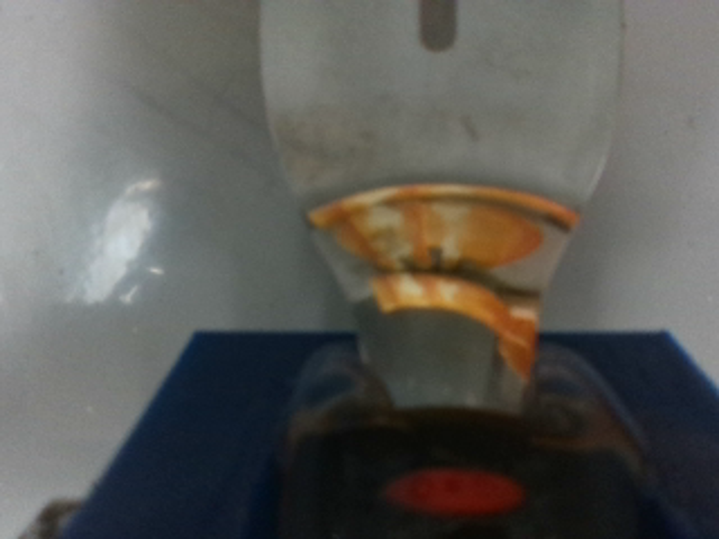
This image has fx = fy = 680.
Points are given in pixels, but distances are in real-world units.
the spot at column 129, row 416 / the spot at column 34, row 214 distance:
32 millimetres.
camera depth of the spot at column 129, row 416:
103 millimetres.
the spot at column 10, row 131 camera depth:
97 millimetres.
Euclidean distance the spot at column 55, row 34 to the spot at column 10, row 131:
15 millimetres.
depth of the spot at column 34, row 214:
99 millimetres.
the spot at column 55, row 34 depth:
95 millimetres.
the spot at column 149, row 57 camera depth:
96 millimetres.
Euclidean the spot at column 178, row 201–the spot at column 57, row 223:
17 millimetres.
